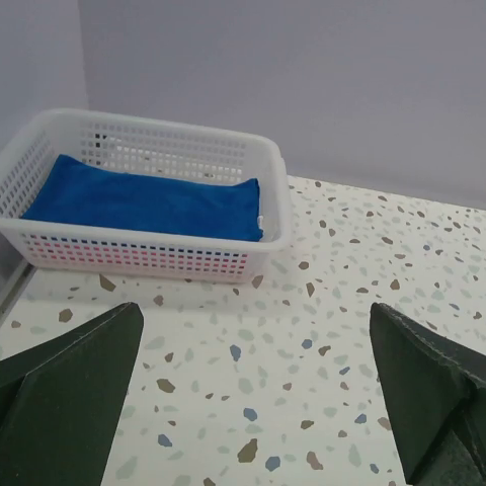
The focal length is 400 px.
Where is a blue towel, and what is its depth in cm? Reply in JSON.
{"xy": [79, 194], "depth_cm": 53.4}
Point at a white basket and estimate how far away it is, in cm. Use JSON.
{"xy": [112, 142], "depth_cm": 60.2}
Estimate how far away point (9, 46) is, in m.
0.460
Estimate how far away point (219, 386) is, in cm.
42.0
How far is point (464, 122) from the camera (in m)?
0.726
